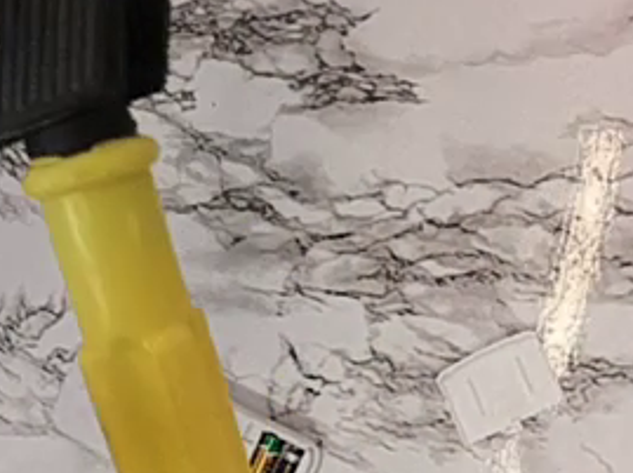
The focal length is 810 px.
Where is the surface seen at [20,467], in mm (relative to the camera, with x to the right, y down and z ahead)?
(-156, 126, 404)

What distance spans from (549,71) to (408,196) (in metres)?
0.09

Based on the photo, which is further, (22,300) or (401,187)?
(22,300)

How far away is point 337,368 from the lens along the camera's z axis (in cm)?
37.3

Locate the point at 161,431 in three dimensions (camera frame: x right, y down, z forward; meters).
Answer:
(-0.020, 0.026, 0.105)

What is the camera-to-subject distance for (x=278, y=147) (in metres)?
0.41

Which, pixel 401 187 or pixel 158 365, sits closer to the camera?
pixel 158 365

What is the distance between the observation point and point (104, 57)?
93mm

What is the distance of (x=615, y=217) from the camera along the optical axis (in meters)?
0.35

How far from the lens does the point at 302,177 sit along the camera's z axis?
1.316ft

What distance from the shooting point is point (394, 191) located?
1.267 feet

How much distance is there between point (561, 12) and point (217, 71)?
18.4cm

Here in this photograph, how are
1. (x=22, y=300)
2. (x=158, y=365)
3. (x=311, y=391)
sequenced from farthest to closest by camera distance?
(x=22, y=300)
(x=311, y=391)
(x=158, y=365)

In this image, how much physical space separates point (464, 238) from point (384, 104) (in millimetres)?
79

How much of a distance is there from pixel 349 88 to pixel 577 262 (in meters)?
0.14

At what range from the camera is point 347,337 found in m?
0.38

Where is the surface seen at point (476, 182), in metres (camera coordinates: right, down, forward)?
(0.075, -0.025, 0.376)

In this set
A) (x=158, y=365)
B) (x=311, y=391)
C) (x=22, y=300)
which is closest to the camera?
(x=158, y=365)

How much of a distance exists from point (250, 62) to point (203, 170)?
6.4 cm

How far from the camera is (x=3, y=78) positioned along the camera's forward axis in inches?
3.67

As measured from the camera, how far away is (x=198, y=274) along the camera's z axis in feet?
1.32

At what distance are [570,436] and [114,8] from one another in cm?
30.4
